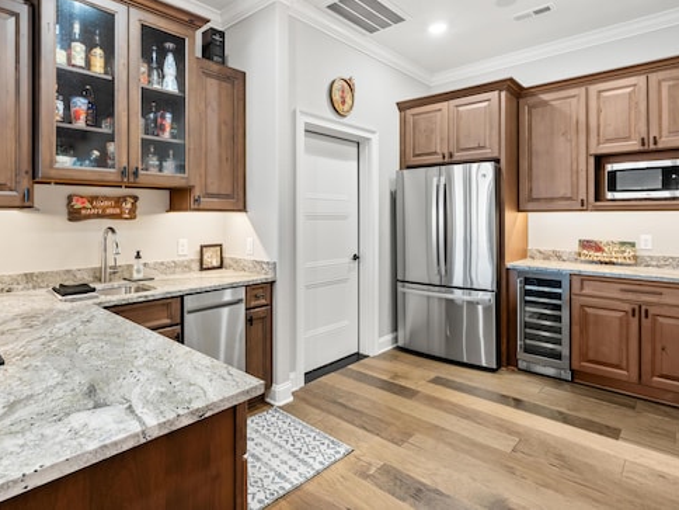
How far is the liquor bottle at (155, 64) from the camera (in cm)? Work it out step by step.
Opposite edges: (155, 45), (155, 87)
True size ≈ 27.6 cm
Apparent size = 87 - 45 = 42 px
Focal length ≈ 420 px
Distance from the camera = focal length * true size / apparent size = 420 * 27.6 / 42 = 276.0 cm
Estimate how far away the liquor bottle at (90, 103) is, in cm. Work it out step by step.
Opposite edges: (88, 84), (92, 126)
True size ≈ 24.6 cm
Apparent size = sqrt((92 - 88)^2 + (126 - 84)^2) = 42 px
Distance from the camera = focal length * true size / apparent size = 420 * 24.6 / 42 = 246.0 cm
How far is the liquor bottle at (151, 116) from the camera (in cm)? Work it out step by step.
Opposite edges: (151, 101), (151, 135)
True size ≈ 22.2 cm
Apparent size = 135 - 101 = 34 px
Distance from the camera = focal length * true size / apparent size = 420 * 22.2 / 34 = 274.2 cm
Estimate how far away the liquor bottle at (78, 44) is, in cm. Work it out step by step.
Opposite edges: (78, 19), (78, 67)
True size ≈ 27.1 cm
Apparent size = 67 - 19 = 48 px
Distance from the camera = focal length * true size / apparent size = 420 * 27.1 / 48 = 237.1 cm
